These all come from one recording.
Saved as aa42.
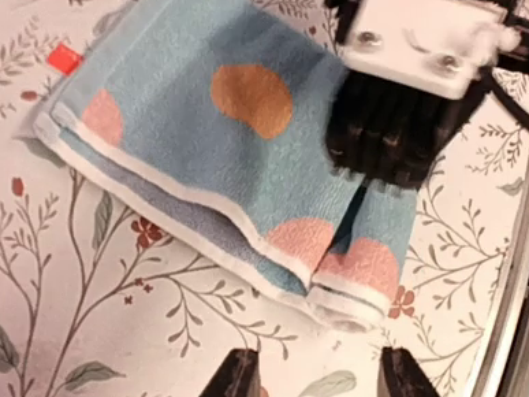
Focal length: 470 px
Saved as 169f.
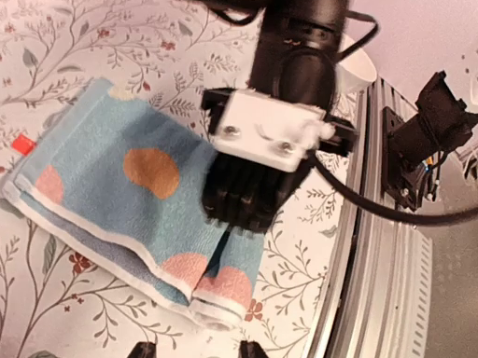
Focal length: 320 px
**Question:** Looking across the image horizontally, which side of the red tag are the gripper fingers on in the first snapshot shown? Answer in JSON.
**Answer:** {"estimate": "right"}

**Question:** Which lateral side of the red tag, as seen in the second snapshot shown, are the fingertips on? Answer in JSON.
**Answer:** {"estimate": "right"}

